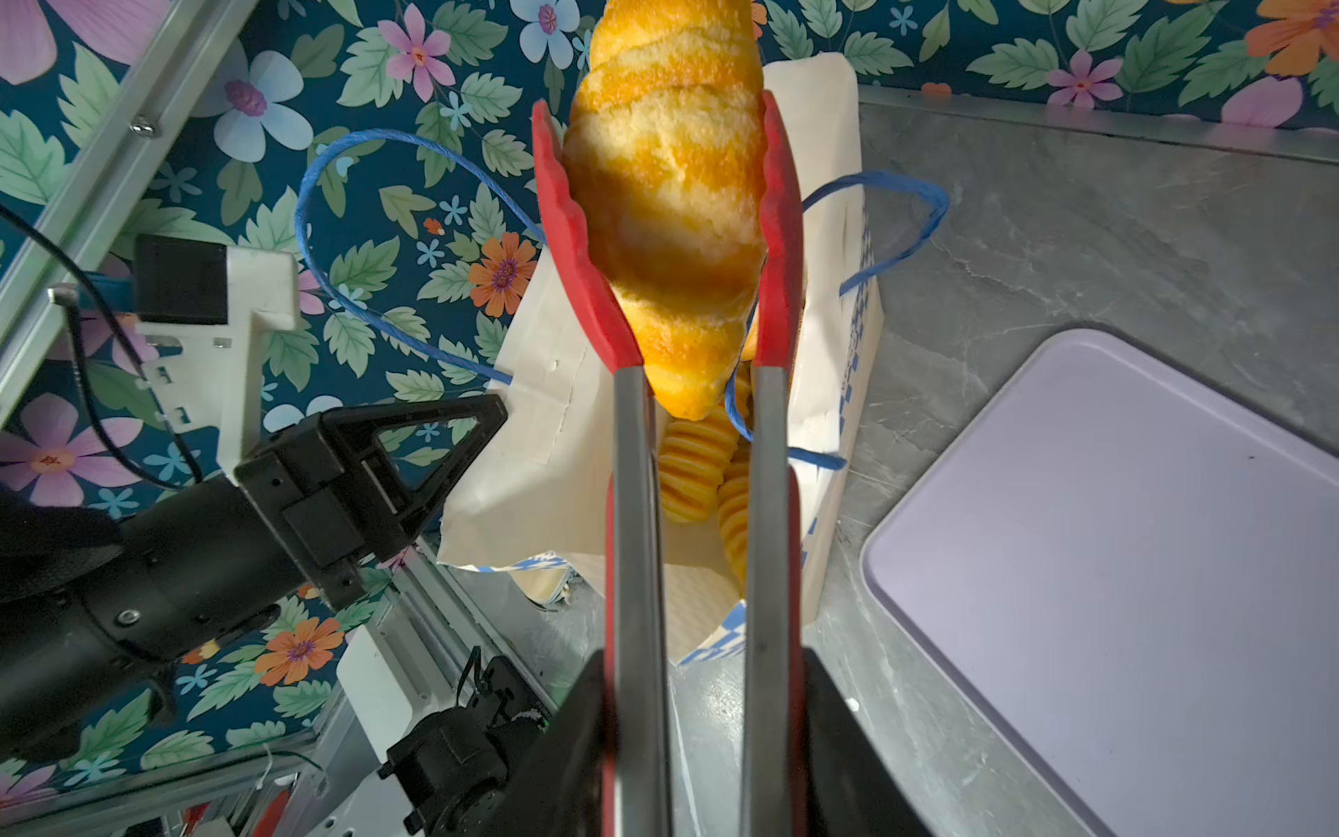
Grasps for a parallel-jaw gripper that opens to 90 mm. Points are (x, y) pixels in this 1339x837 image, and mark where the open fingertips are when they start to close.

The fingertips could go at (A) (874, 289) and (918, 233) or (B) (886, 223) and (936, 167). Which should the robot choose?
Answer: B

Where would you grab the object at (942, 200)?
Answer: [[884, 226], [935, 167]]

